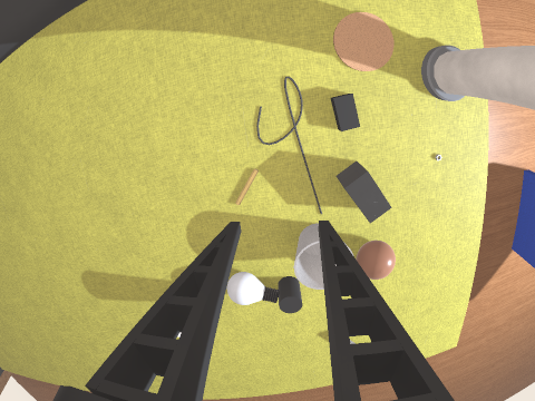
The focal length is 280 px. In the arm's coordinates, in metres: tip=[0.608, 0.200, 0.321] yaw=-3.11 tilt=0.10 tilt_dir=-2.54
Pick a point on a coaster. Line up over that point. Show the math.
Coaster: pixel (363, 41)
Where the gripper would land: (276, 130)
Offset right in the picture ≈ 0.124 m
Offset up in the picture ≈ 0.131 m
Picture right, in the arm's axes = (cos(yaw), sin(yaw)) = (cos(-3.11), sin(-3.11)) = (-1.000, -0.032)
Picture up, in the arm's axes = (-sin(yaw), cos(yaw)) = (0.032, -1.000)
Move = offset right * picture right + offset up * picture up = 0.124 * (-1.000, -0.032) + 0.131 * (0.032, -1.000) = (-0.120, -0.135) m
Target = tip + move = (0.608, 0.200) + (-0.120, -0.135) = (0.488, 0.065) m
Length of the move = sqrt((-0.120)^2 + (-0.135)^2) = 0.181 m
Lined up already (within 0.02 m)? 0.181 >= 0.02, so no
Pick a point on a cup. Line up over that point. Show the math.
Cup: pixel (310, 258)
Where the gripper would land: (276, 130)
Offset right in the picture ≈ 0.047 m
Offset up in the picture ≈ -0.209 m
Picture right, in the arm's axes = (cos(yaw), sin(yaw)) = (cos(-3.11), sin(-3.11)) = (-1.000, -0.032)
Picture up, in the arm's axes = (-sin(yaw), cos(yaw)) = (0.032, -1.000)
Move = offset right * picture right + offset up * picture up = 0.047 * (-1.000, -0.032) + (-0.209) * (0.032, -1.000) = (-0.054, 0.207) m
Target = tip + move = (0.608, 0.200) + (-0.054, 0.207) = (0.554, 0.407) m
Length of the move = sqrt((-0.054)^2 + 0.207^2) = 0.214 m
Lined up already (within 0.02 m)? 0.214 >= 0.02, so no
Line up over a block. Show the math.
Block: pixel (346, 111)
Where the gripper would land: (276, 130)
Offset right in the picture ≈ 0.095 m
Offset up in the picture ≈ 0.028 m
Picture right, in the arm's axes = (cos(yaw), sin(yaw)) = (cos(-3.11), sin(-3.11)) = (-1.000, -0.032)
Picture up, in the arm's axes = (-sin(yaw), cos(yaw)) = (0.032, -1.000)
Move = offset right * picture right + offset up * picture up = 0.095 * (-1.000, -0.032) + 0.028 * (0.032, -1.000) = (-0.094, -0.031) m
Target = tip + move = (0.608, 0.200) + (-0.094, -0.031) = (0.514, 0.169) m
Length of the move = sqrt((-0.094)^2 + (-0.031)^2) = 0.099 m
Lined up already (within 0.02 m)? 0.099 >= 0.02, so no
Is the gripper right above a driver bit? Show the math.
Driver bit: pixel (246, 186)
Where the gripper would land: (276, 130)
Offset right in the picture ≈ -0.047 m
Offset up in the picture ≈ -0.081 m
Picture right, in the arm's axes = (cos(yaw), sin(yaw)) = (cos(-3.11), sin(-3.11)) = (-1.000, -0.032)
Picture up, in the arm's axes = (-sin(yaw), cos(yaw)) = (0.032, -1.000)
Move = offset right * picture right + offset up * picture up = -0.047 * (-1.000, -0.032) + (-0.081) * (0.032, -1.000) = (0.044, 0.083) m
Target = tip + move = (0.608, 0.200) + (0.044, 0.083) = (0.652, 0.283) m
Length of the move = sqrt(0.044^2 + 0.083^2) = 0.094 m
Lined up (within 0.02 m)? 0.094 >= 0.02, so no
